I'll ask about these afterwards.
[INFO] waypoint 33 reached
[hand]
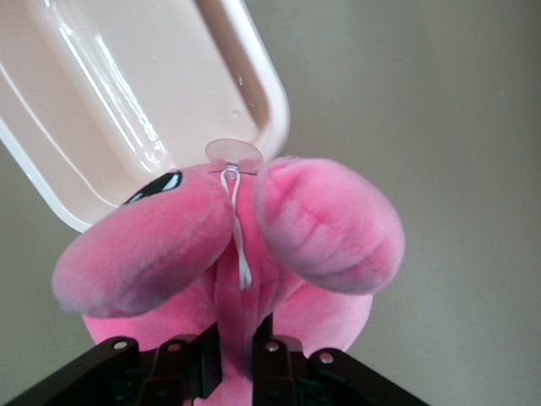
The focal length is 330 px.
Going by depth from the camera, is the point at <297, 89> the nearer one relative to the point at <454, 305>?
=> yep
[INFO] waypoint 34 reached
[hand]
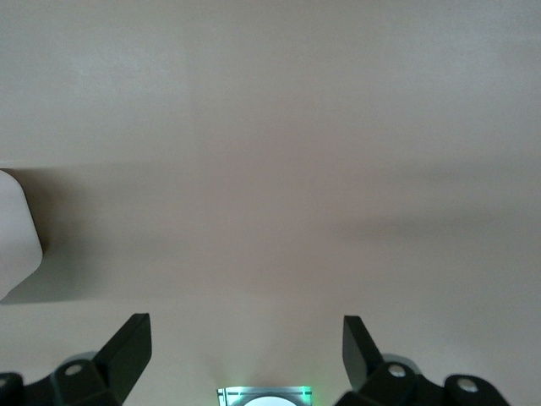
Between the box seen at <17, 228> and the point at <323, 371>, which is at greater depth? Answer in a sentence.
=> Given the box seen at <17, 228> and the point at <323, 371>, the farther one from the lens is the point at <323, 371>.
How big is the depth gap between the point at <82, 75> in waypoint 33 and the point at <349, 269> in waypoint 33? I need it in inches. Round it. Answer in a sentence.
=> Behind the point at <349, 269> in waypoint 33, at a greater camera distance, sits the point at <82, 75> in waypoint 33, by 10 in.
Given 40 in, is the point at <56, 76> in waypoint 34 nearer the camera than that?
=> yep
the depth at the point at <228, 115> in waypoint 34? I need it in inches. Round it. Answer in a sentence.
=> From where the picture was taken, the point at <228, 115> in waypoint 34 is about 20 in away.
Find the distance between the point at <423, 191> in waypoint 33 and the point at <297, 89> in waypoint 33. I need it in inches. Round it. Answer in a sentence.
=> A string stretched from the point at <423, 191> in waypoint 33 to the point at <297, 89> in waypoint 33 would measure 8 in.
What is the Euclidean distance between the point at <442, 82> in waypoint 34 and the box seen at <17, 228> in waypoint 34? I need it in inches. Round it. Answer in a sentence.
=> From the point at <442, 82> in waypoint 34 to the box seen at <17, 228> in waypoint 34 it is 28 in.
